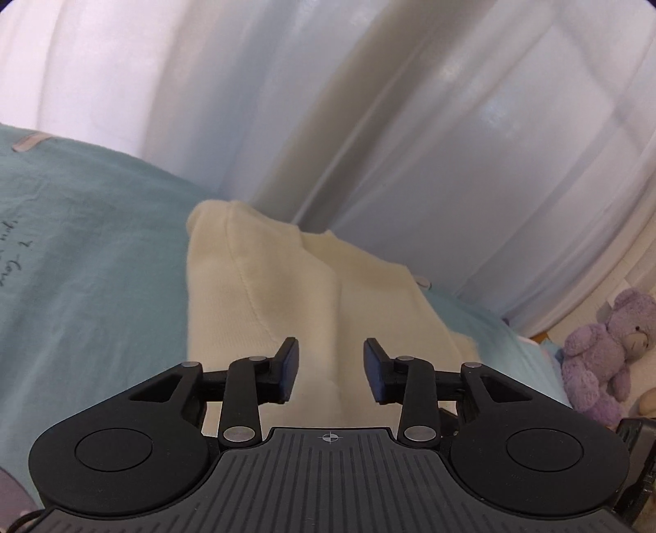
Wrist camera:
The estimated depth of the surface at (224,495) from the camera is 1.6 inches.
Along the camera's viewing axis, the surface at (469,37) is 11.4 inches out.
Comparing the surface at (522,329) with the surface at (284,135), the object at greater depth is the surface at (522,329).
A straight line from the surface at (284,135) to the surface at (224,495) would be 15.3 inches long.
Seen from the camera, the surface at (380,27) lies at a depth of 10.1 inches.
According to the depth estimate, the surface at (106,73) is 10.6 inches from the camera.
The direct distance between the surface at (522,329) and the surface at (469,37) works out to 31.8 inches.
